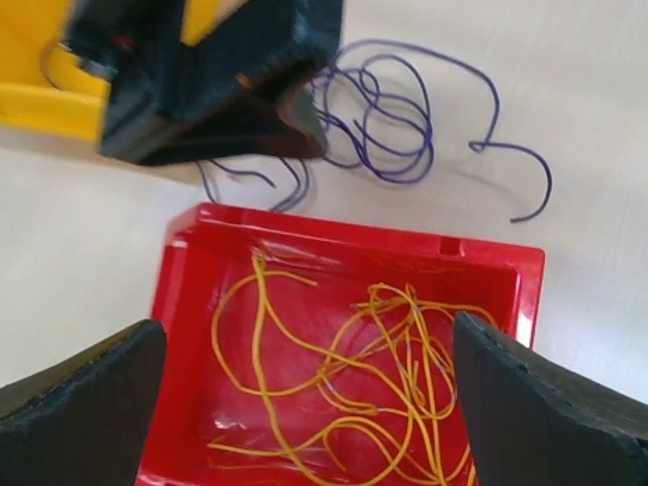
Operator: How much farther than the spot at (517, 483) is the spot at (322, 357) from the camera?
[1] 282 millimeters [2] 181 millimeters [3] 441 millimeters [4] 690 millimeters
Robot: 2
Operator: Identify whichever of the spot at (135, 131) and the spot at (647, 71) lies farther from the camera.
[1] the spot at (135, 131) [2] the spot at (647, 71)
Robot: 2
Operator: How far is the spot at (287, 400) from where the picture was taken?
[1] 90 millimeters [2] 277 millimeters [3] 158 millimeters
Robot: 2
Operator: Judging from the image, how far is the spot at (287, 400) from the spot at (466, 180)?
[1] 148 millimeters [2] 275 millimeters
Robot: 1
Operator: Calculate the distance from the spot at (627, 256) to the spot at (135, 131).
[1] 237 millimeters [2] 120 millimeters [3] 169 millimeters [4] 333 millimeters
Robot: 1
